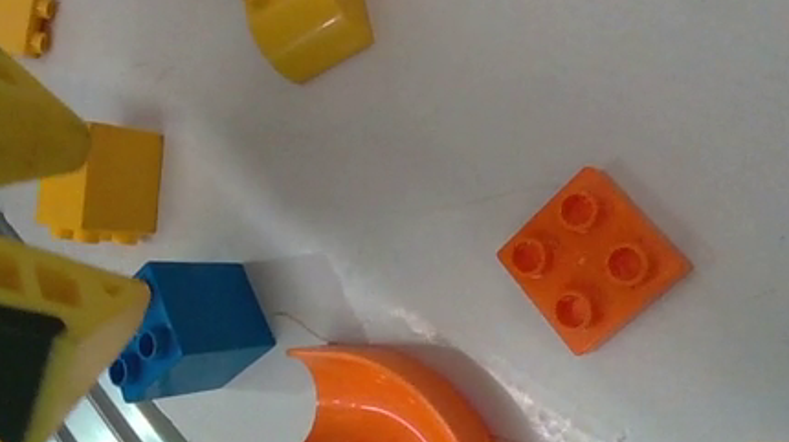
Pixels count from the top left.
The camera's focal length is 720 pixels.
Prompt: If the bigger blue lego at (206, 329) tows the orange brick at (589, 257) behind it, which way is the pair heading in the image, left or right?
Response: left

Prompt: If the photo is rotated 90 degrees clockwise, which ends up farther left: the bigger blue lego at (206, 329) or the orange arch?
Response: the orange arch

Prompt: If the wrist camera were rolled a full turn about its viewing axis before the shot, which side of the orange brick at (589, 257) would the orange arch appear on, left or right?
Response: left

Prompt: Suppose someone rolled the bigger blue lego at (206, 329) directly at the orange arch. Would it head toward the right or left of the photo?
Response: right

